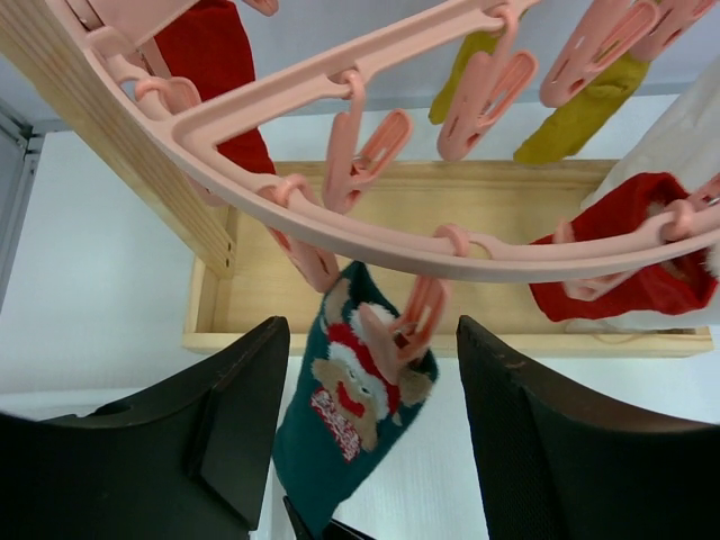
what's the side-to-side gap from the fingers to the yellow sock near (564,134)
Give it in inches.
8.0 inches to the right
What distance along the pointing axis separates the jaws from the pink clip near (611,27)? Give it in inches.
approx. 4.6 inches
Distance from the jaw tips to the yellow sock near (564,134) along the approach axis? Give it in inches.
approx. 12.8 inches
